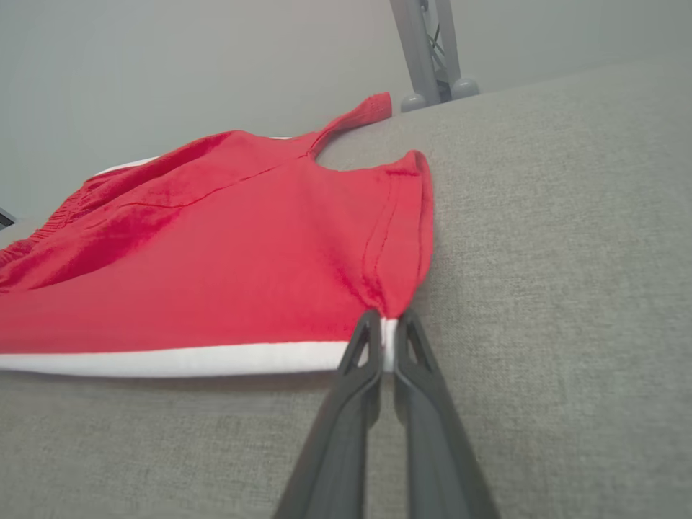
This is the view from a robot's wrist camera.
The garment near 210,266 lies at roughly 20 centimeters from the camera.
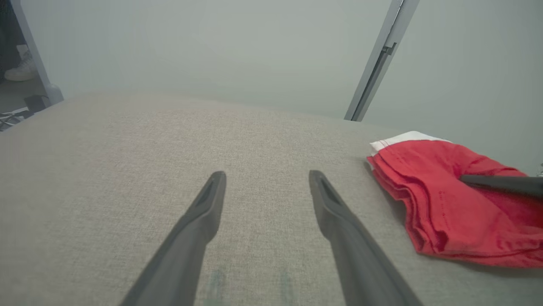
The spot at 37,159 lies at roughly 22 centimeters from the camera.
